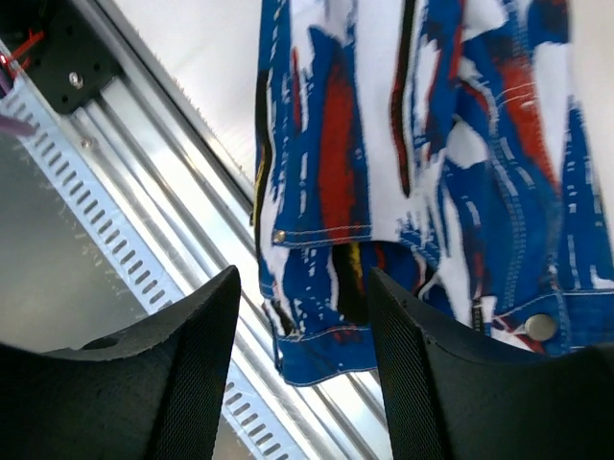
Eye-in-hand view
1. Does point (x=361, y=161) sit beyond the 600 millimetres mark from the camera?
nope
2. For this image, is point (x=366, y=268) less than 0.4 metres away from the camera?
yep
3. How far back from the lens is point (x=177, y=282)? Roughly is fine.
32 centimetres
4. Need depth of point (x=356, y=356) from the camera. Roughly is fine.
25 centimetres
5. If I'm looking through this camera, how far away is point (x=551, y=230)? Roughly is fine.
23 centimetres
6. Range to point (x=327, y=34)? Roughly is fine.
21 centimetres
